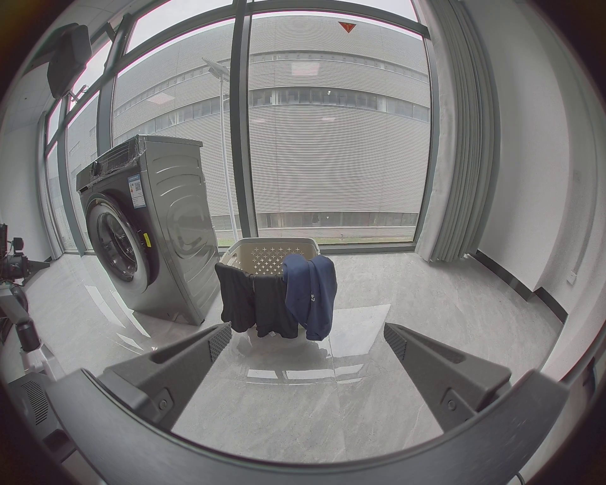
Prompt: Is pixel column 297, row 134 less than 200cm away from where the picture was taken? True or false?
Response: true

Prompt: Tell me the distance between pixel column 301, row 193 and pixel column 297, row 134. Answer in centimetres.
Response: 42.3

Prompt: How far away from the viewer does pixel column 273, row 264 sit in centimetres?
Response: 81.4

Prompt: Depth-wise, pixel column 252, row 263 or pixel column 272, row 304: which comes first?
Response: pixel column 272, row 304

